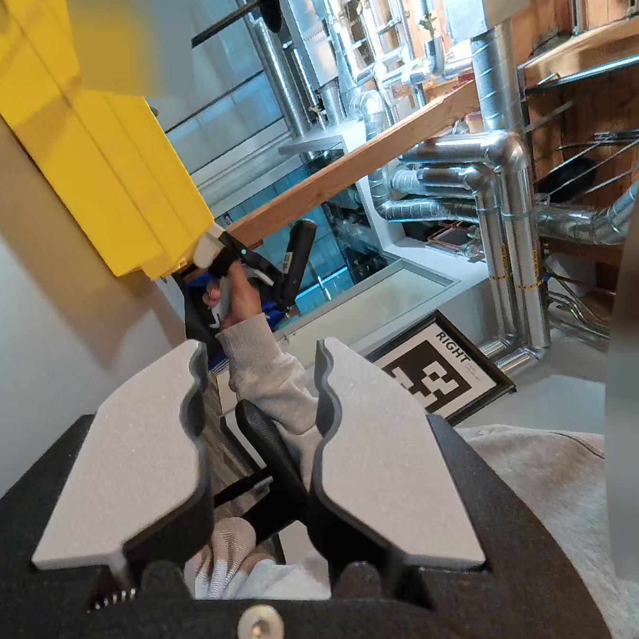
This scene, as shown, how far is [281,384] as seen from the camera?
50.2cm

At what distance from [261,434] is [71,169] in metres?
0.324

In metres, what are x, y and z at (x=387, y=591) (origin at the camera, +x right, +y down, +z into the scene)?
(0.011, 0.047, 0.063)

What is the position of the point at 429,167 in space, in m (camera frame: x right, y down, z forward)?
(0.803, -1.134, 3.312)

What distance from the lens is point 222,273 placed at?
513mm

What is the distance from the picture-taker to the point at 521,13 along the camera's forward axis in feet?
9.884

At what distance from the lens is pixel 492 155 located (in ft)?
8.516

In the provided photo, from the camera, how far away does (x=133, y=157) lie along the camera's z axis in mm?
333

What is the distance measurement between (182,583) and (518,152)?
2.881m

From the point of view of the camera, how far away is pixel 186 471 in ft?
0.232

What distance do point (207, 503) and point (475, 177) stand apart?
3.094 meters

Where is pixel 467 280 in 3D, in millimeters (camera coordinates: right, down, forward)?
(1188, -287, 3495)

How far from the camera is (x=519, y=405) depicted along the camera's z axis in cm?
299.5

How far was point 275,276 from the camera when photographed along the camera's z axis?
534 mm

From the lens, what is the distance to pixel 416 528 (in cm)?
6.5

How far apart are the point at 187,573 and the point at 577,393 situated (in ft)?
10.954

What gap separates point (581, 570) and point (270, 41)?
6.206m

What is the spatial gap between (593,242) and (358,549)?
2.995 m
